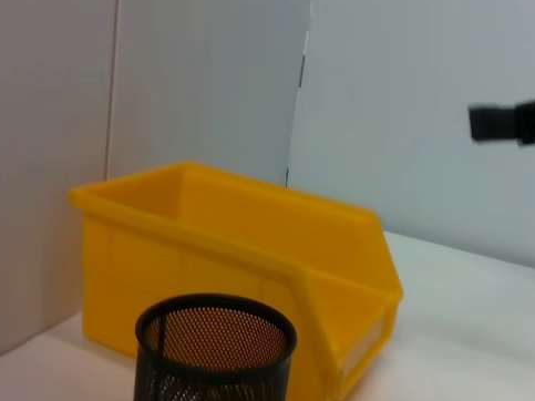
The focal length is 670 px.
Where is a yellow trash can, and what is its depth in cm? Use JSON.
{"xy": [234, 258], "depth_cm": 43.0}
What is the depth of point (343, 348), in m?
0.44
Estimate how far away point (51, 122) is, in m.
0.48
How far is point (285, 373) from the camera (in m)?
0.34
